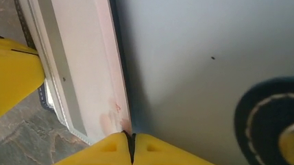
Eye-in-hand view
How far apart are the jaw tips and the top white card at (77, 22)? 4.9 centimetres
